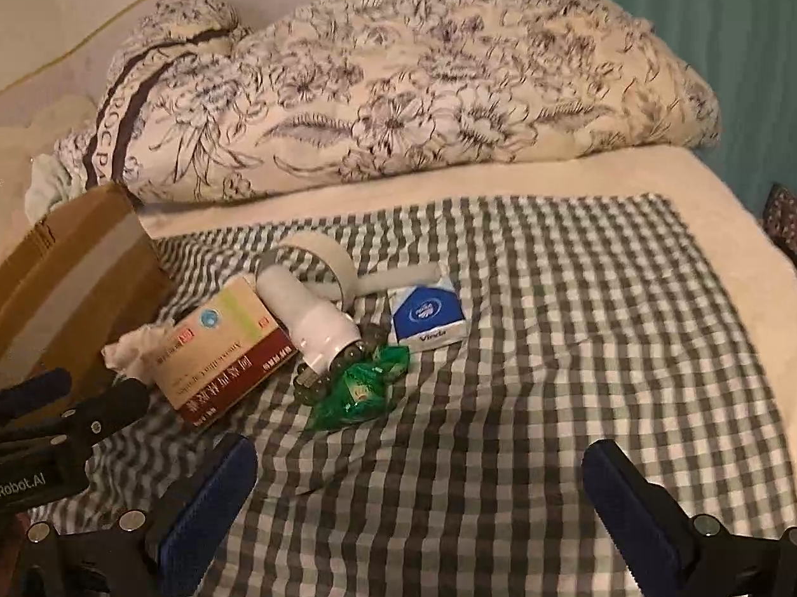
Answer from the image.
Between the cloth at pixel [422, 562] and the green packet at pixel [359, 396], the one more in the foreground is the cloth.
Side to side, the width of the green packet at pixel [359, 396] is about 3.6 cm.
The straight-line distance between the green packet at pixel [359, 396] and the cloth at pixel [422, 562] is 10.8 cm.
